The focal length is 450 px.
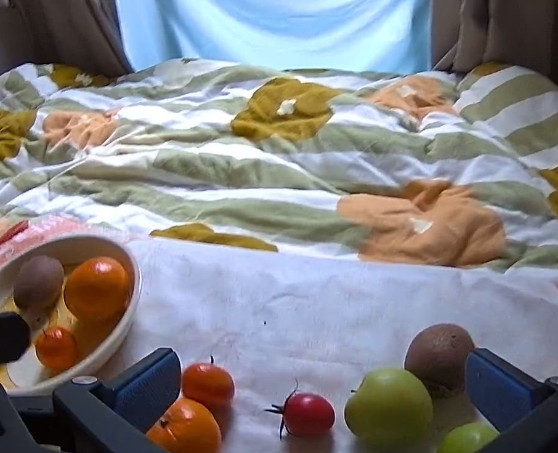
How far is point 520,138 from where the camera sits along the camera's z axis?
92.4cm

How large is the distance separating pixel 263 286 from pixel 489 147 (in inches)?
24.68

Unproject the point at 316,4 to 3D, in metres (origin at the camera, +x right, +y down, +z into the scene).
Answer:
(0.113, -0.754, 1.423)

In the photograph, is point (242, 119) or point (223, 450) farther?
point (242, 119)

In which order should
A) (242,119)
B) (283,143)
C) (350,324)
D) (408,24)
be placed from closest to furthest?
(350,324) → (283,143) → (242,119) → (408,24)

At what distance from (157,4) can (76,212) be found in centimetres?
102.6

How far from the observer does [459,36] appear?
1.122 metres

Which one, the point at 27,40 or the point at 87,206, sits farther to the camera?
the point at 27,40

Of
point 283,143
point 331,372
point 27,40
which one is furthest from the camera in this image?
point 27,40

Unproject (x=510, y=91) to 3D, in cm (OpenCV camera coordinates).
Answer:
(55.2, -33.4, 97.6)

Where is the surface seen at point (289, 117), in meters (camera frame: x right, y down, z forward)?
(0.021, -0.248, 1.023)

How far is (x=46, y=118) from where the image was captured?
3.783 ft

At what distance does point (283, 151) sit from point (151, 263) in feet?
1.780

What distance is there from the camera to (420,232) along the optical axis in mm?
711

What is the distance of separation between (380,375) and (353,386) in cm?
5.2

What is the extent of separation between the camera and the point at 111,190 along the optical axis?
3.130ft

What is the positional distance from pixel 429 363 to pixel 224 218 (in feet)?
1.873

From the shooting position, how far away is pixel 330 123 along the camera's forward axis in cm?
93.4

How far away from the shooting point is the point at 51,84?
1.376 m

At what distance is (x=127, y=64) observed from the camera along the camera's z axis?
1612 mm

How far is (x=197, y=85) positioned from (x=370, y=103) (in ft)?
1.781

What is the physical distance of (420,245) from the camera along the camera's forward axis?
0.686 m

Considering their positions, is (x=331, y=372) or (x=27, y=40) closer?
(x=331, y=372)
